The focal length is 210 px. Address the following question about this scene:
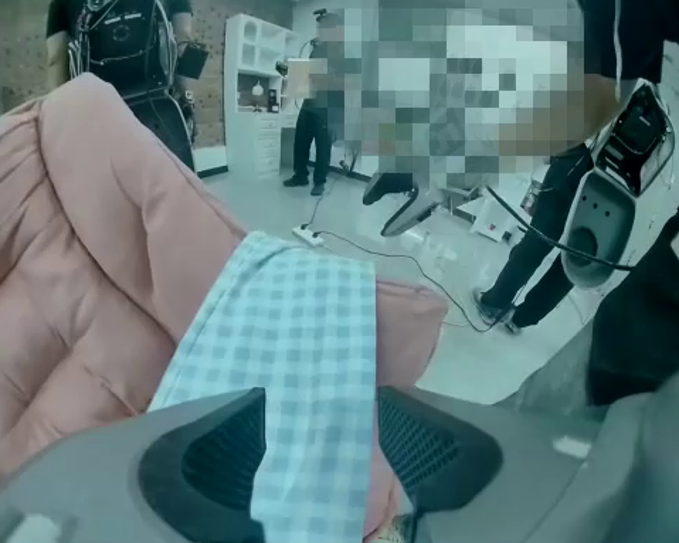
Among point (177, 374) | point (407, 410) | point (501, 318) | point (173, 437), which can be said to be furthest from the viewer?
point (501, 318)

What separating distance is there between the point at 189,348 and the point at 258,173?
106.66 inches

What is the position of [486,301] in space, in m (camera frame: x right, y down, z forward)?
(0.884, 0.169, 1.162)

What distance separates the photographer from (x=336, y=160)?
2.847m

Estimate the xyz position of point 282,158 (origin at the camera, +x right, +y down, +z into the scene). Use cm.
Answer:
(-73.0, -152.1, 263.4)

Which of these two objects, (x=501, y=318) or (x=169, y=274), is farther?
(x=501, y=318)

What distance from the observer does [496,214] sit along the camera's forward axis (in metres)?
2.068

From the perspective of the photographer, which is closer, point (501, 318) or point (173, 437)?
point (173, 437)

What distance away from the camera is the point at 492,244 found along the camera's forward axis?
6.853 feet

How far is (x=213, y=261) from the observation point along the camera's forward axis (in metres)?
0.227

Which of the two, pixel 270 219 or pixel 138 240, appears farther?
pixel 270 219

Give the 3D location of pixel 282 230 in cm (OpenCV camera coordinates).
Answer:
(-42.8, -31.7, 159.0)

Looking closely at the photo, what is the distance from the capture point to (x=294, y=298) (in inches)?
8.45

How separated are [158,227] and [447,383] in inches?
41.94

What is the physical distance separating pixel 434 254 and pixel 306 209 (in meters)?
1.179

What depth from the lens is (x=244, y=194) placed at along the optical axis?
2.025 meters

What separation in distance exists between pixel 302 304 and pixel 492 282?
1776 millimetres

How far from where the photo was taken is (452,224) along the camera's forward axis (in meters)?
2.234

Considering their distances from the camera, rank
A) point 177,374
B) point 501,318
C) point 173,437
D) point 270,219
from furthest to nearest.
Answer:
point 270,219 → point 501,318 → point 177,374 → point 173,437

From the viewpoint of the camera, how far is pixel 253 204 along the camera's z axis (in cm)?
187.2

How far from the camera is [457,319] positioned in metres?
1.128

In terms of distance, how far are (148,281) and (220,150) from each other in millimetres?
2792

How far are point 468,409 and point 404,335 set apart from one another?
6.83 inches
